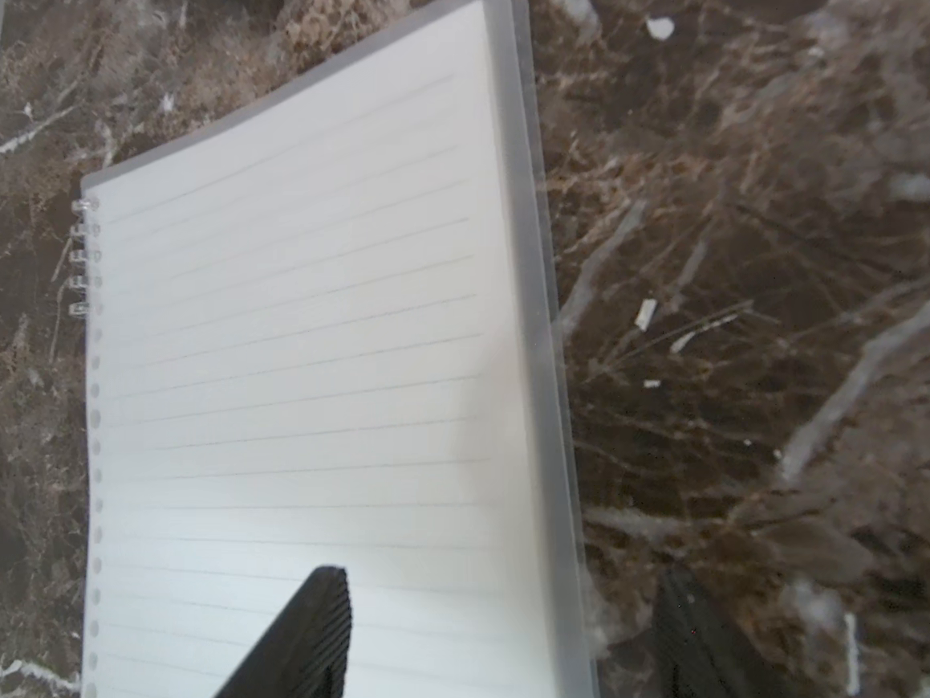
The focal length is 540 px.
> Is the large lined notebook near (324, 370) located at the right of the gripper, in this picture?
No.
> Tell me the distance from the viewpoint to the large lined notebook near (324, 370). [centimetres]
Around 15.5 cm.
